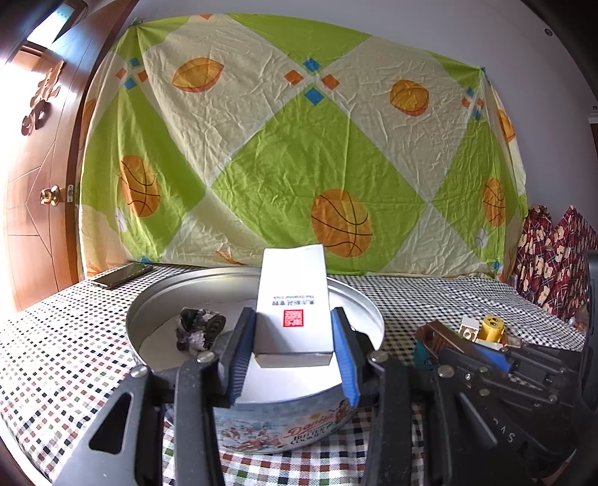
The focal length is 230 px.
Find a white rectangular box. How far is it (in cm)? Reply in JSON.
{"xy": [293, 295], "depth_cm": 12.7}
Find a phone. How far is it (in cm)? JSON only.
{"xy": [121, 274], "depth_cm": 41.3}
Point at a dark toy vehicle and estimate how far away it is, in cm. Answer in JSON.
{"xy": [200, 329], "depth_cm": 22.2}
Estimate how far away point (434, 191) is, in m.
0.510
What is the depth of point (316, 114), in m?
0.457
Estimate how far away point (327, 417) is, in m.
0.125
